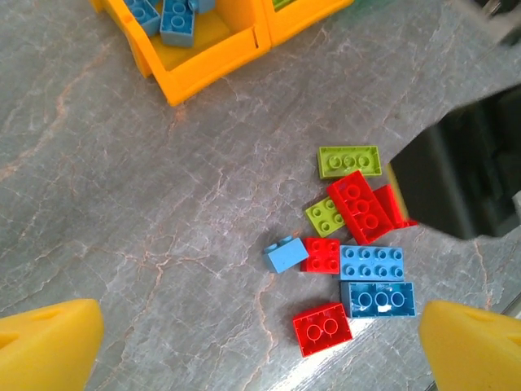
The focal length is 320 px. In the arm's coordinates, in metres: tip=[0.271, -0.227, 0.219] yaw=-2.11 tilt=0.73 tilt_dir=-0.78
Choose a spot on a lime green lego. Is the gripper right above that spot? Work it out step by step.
Lime green lego: pixel (339, 162)
Going straight down, the gripper lands at: (218, 290)
Offset right in the picture ≈ 0.120 m
Offset up in the picture ≈ 0.124 m
Picture right, in the arm's axes = (cos(yaw), sin(yaw)) = (cos(-2.11), sin(-2.11)) = (-0.513, -0.858)
Picture up, in the arm's axes = (-sin(yaw), cos(yaw)) = (0.858, -0.513)
Move = offset right × picture right + offset up × picture up = 0.120 × (-0.513, -0.858) + 0.124 × (0.858, -0.513) = (0.045, -0.167) m
Target = tip + move = (0.271, -0.227) + (0.045, -0.167) = (0.316, -0.394) m
Distance to move = √(0.045² + (-0.167)²) = 0.173 m
Lined up (within 0.02 m)? 0.173 ≥ 0.02, so no
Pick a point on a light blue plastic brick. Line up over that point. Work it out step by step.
Light blue plastic brick: pixel (286, 252)
Going straight down, the gripper lands at: (218, 290)
Offset right in the picture ≈ 0.057 m
Offset up in the picture ≈ 0.032 m
Picture right, in the arm's axes = (cos(yaw), sin(yaw)) = (cos(-2.11), sin(-2.11)) = (-0.513, -0.858)
Picture up, in the arm's axes = (-sin(yaw), cos(yaw)) = (0.858, -0.513)
Move = offset right × picture right + offset up × picture up = 0.057 × (-0.513, -0.858) + 0.032 × (0.858, -0.513) = (-0.002, -0.065) m
Target = tip + move = (0.271, -0.227) + (-0.002, -0.065) = (0.269, -0.292) m
Distance to move = √((-0.002)² + (-0.065)²) = 0.065 m
Lined up before the move (within 0.02 m)? 0.065 ≥ 0.02, so no
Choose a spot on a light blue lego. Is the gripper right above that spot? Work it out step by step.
Light blue lego: pixel (177, 19)
Going straight down, the gripper lands at: (218, 290)
Offset right in the picture ≈ -0.046 m
Offset up in the picture ≈ 0.265 m
Picture right, in the arm's axes = (cos(yaw), sin(yaw)) = (cos(-2.11), sin(-2.11)) = (-0.513, -0.858)
Picture up, in the arm's axes = (-sin(yaw), cos(yaw)) = (0.858, -0.513)
Move = offset right × picture right + offset up × picture up = -0.046 × (-0.513, -0.858) + 0.265 × (0.858, -0.513) = (0.251, -0.096) m
Target = tip + move = (0.271, -0.227) + (0.251, -0.096) = (0.522, -0.323) m
Distance to move = √(0.251² + (-0.096)²) = 0.269 m
Lined up (within 0.02 m)? 0.269 ≥ 0.02, so no
